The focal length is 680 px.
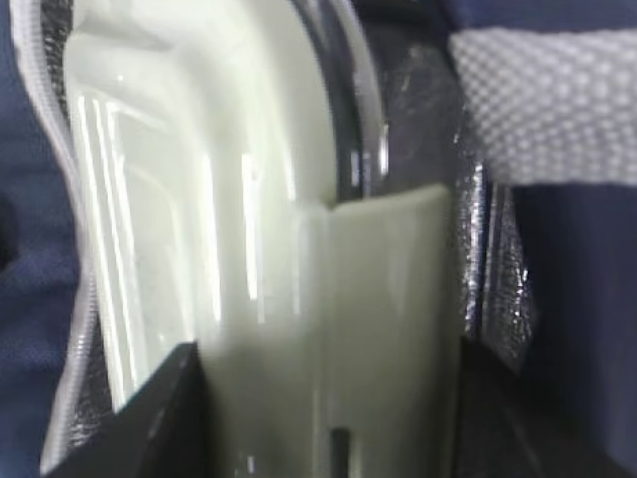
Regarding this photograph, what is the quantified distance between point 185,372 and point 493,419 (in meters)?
0.045

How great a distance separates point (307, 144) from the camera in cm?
8.3

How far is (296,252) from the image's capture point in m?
0.085

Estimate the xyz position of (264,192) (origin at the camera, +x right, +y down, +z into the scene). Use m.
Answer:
(-0.007, -0.006, 0.087)

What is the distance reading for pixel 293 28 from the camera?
8.7cm

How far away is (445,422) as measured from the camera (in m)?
0.104

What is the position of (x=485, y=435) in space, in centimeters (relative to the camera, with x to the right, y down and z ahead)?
(2.2, 2.6, 9.0)

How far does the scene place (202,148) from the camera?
92mm

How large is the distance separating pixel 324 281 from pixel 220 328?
20 millimetres

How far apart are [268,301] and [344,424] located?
0.064ft

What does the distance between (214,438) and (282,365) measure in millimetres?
23

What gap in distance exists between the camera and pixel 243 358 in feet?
0.312

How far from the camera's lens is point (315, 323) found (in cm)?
8.7

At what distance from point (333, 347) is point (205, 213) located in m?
0.026

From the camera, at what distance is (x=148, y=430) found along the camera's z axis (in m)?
0.087

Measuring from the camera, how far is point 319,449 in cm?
9.1

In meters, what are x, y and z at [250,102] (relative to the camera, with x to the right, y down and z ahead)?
(-0.009, -0.017, 0.087)
